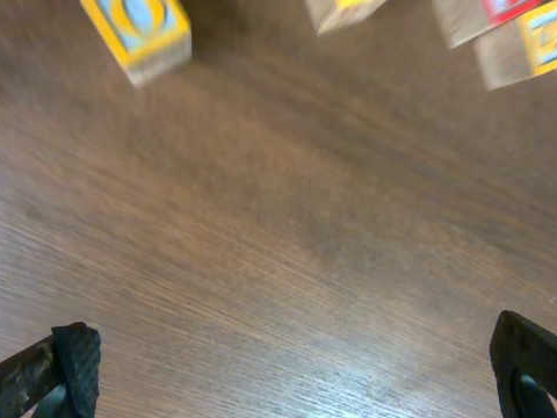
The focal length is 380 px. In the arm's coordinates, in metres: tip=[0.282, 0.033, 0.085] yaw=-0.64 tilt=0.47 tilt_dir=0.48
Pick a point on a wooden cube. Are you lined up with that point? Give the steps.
Wooden cube: pixel (142, 27)
Where the gripper would land: (240, 270)
Offset right in the picture ≈ -0.041 m
Offset up in the picture ≈ 0.099 m
Picture right, in the arm's axes = (cos(yaw), sin(yaw)) = (cos(-0.64), sin(-0.64)) = (0.802, -0.597)
Picture up, in the arm's axes = (-sin(yaw), cos(yaw)) = (0.597, 0.802)
Move = offset right × picture right + offset up × picture up = -0.041 × (0.802, -0.597) + 0.099 × (0.597, 0.802) = (0.026, 0.104) m
Target = tip + move = (0.282, 0.033) + (0.026, 0.104) = (0.308, 0.137) m
Length of the move = √(0.026² + 0.104²) = 0.107 m
Lined up (within 0.02 m)? 0.107 ≥ 0.02, so no
